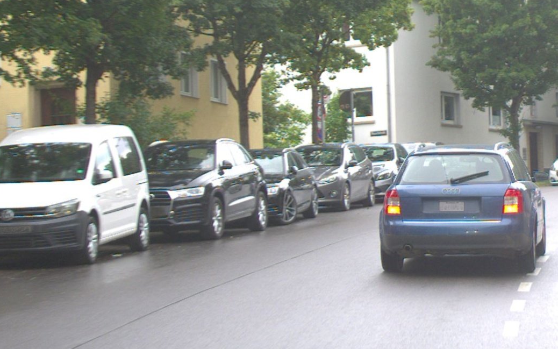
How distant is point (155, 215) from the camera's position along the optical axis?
26123 mm

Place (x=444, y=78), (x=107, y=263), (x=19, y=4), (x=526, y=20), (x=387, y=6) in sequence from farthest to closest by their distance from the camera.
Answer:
1. (x=444, y=78)
2. (x=526, y=20)
3. (x=387, y=6)
4. (x=19, y=4)
5. (x=107, y=263)

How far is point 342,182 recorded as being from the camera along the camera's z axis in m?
38.9

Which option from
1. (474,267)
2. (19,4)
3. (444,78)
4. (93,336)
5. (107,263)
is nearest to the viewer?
(93,336)

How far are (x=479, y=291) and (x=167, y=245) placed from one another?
900 cm

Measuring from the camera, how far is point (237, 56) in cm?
4241

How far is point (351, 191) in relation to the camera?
3906 cm

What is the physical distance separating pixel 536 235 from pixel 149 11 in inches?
661

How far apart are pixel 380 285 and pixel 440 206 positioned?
42.5 inches

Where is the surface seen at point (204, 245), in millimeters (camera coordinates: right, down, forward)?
(-1060, 1002, 26313)

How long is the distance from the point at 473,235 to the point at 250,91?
23.6m

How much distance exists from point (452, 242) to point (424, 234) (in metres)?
0.32

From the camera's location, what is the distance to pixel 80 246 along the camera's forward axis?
23.2 metres

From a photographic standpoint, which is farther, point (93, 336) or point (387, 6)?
point (387, 6)

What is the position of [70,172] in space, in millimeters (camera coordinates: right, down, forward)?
(-2714, -27, 24061)

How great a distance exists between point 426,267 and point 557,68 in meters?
47.2

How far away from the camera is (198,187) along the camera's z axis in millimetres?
28509

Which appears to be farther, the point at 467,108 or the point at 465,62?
the point at 467,108

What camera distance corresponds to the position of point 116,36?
31244 mm

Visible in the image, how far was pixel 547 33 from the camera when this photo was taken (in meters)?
62.6

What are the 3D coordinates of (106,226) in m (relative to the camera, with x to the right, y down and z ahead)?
(-2.22, 0.67, 23.77)

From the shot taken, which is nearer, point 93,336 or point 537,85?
point 93,336

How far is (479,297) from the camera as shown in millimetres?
17466
